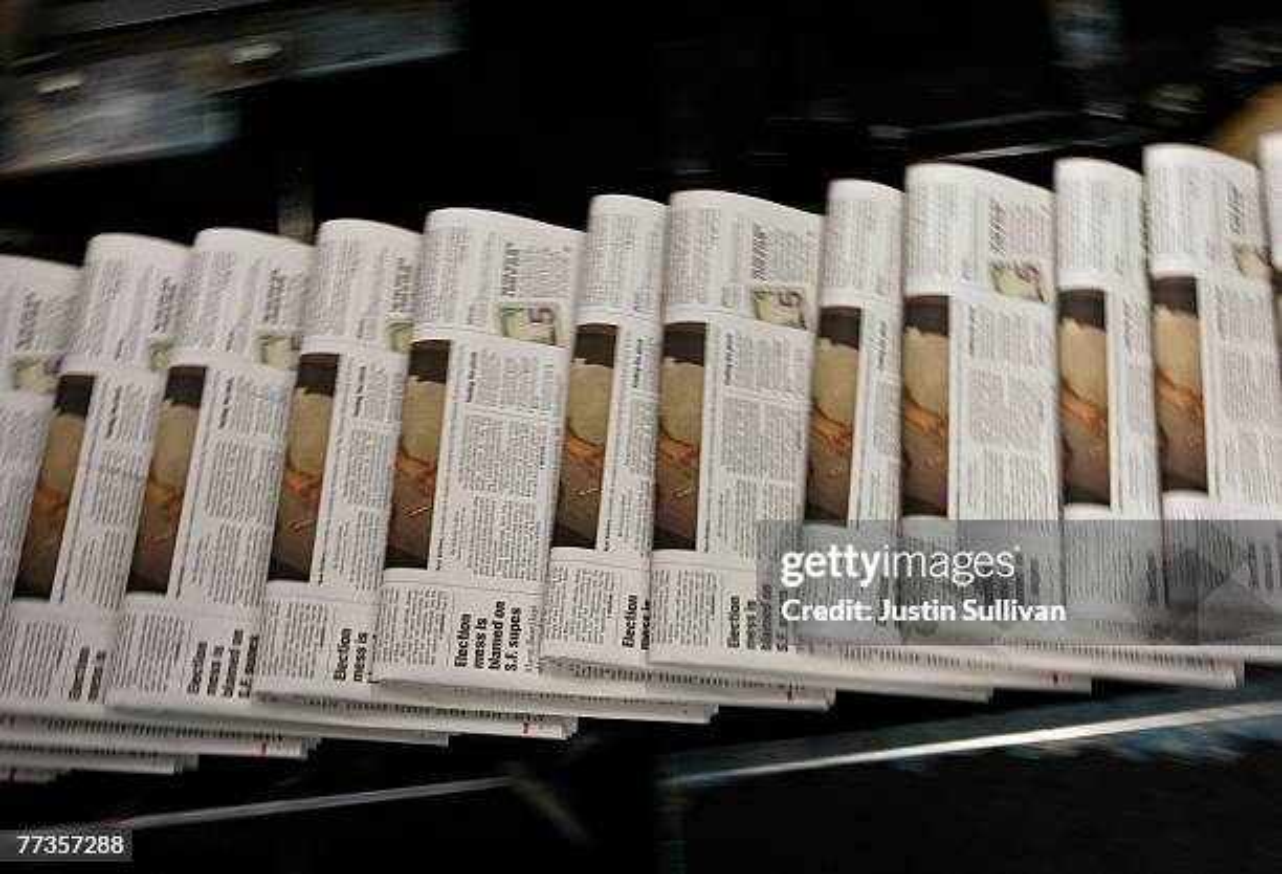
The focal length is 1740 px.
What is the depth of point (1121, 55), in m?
1.19
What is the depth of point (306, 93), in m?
1.19
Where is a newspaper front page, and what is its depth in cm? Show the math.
Position in the image: (1113, 437)
Endpoints: (1092, 160), (1125, 675)
Size in the image = √((1125 - 1092)² + (675 - 160)²) = 516 px
Physical size ≈ 32.0 cm
Depth = focal length · physical size / size in the image = 1740 · 32.0 / 516 = 107.9 cm
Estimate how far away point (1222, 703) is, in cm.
108.5
